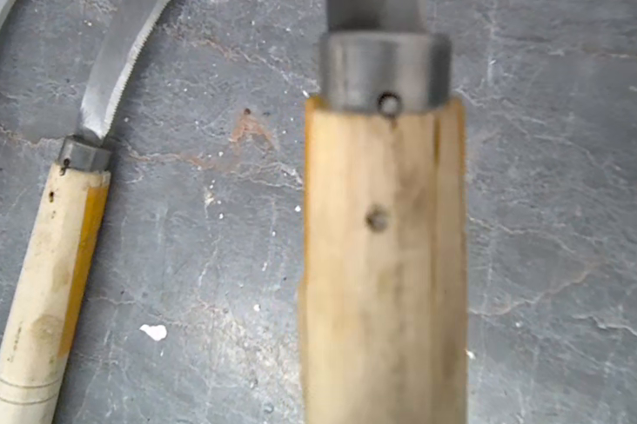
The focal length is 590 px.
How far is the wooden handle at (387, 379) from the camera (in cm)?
7.2
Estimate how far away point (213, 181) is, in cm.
21.8
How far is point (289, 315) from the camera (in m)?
0.208
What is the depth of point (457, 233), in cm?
7.2
